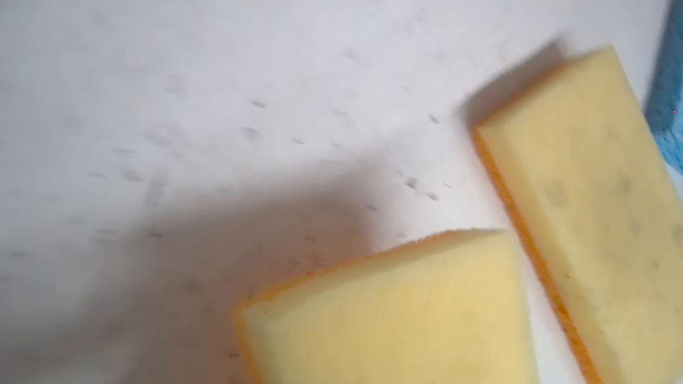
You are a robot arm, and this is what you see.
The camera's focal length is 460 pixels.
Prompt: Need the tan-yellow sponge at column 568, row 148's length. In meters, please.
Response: 0.119 meters

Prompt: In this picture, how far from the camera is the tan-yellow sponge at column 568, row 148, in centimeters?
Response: 16.9 centimeters

